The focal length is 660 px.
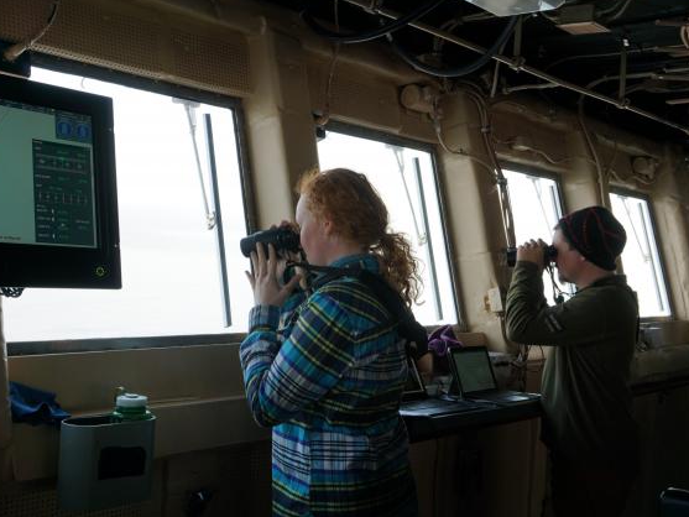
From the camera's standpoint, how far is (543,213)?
13.1ft

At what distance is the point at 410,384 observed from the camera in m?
2.42

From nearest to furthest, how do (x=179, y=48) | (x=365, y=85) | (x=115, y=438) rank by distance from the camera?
1. (x=115, y=438)
2. (x=179, y=48)
3. (x=365, y=85)

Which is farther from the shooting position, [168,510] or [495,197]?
[495,197]

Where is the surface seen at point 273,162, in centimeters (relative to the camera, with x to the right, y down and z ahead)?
(-26, -35, 241)

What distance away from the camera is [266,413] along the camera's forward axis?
4.16 feet

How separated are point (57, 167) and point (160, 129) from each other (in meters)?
0.96

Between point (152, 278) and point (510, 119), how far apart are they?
223 cm

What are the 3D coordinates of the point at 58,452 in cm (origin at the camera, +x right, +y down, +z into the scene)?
(-69, 47, 162)

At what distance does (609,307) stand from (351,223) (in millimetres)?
1098

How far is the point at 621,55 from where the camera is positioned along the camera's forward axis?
130 inches

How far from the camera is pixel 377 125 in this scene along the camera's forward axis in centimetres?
291

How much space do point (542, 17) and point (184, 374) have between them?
2173 mm

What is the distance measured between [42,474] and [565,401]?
5.02 ft

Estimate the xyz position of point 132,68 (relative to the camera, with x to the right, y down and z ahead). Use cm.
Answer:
(-68, -62, 215)

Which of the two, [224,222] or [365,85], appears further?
[365,85]

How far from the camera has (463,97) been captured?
3217 millimetres

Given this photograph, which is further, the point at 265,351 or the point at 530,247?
the point at 530,247

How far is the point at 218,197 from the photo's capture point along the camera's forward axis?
2425 millimetres

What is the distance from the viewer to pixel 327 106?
2.67m

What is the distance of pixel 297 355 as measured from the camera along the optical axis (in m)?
1.24

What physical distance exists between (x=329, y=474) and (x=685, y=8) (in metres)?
2.69

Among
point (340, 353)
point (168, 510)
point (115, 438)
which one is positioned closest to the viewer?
point (340, 353)
